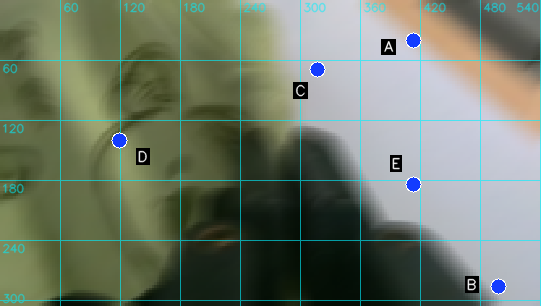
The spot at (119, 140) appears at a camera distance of 15 cm.
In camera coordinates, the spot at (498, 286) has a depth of 29 cm.
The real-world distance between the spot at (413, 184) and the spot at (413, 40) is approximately 17 cm.
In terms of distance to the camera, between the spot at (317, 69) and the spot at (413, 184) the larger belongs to the spot at (317, 69).
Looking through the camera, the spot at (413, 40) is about 43 cm away.
